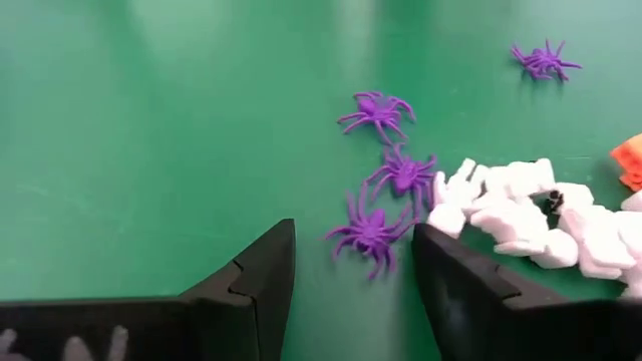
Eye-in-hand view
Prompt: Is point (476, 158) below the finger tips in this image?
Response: no

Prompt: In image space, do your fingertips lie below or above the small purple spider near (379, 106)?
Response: below

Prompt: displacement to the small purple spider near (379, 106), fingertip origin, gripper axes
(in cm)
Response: 1.6 cm right, 3.5 cm up and 6.0 cm forward

